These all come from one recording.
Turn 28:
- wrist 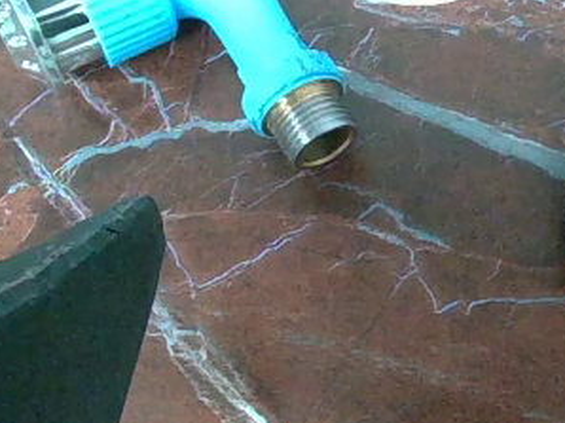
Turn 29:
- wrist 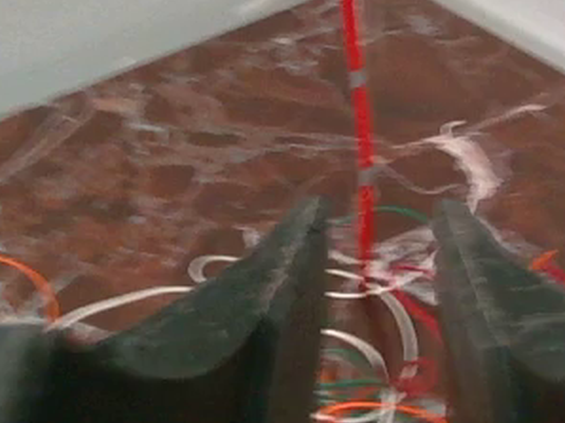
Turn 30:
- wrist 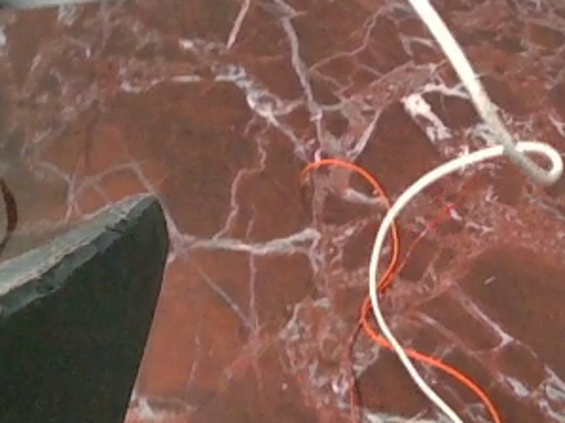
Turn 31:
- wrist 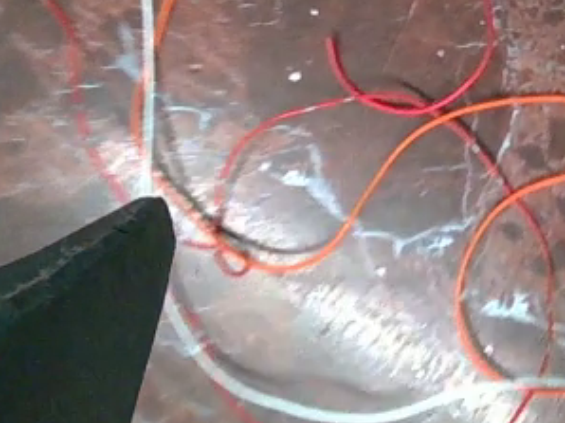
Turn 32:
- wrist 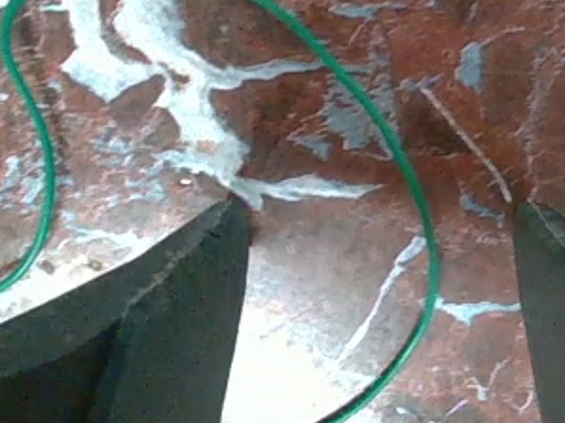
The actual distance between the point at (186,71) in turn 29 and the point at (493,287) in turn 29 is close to 48 cm.
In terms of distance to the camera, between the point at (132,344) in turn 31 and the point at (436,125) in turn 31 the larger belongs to the point at (436,125) in turn 31.
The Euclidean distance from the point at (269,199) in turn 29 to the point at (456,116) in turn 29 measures 14 cm.
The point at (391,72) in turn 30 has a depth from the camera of 55 cm.
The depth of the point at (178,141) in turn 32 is 15 cm.
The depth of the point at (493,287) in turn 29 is 9 cm.
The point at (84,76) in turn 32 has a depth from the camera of 15 cm.
